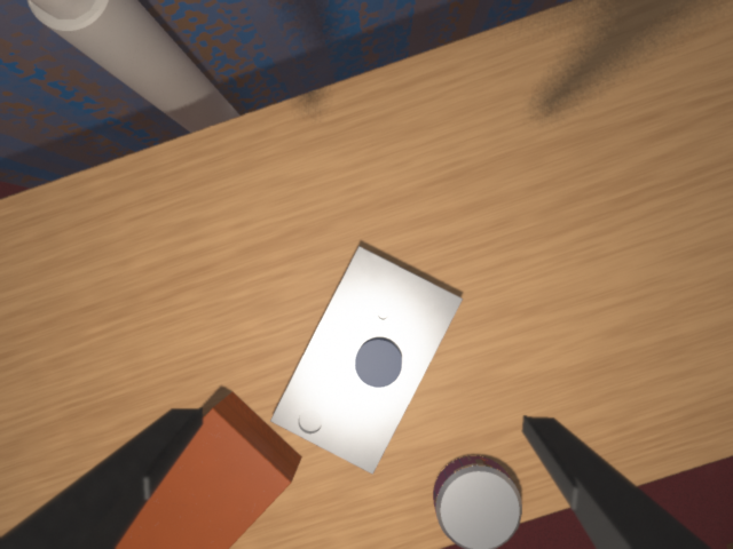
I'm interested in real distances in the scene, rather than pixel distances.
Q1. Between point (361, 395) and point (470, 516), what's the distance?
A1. 158 millimetres

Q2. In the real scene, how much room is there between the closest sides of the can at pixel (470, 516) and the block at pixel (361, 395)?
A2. 64 millimetres

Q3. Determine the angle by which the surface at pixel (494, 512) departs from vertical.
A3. 90 degrees

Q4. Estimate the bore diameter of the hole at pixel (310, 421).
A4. 24 millimetres

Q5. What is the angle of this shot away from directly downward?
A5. 2 degrees

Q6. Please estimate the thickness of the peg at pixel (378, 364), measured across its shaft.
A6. 48 millimetres

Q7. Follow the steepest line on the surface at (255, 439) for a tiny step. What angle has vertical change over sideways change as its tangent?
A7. 89 degrees

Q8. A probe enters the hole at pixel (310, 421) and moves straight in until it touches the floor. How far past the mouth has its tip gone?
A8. 7 millimetres

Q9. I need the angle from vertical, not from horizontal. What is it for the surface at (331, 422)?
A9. 90 degrees

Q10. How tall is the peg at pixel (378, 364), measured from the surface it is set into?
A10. 13 millimetres

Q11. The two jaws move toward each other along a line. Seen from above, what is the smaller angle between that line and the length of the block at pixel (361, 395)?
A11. 64 degrees

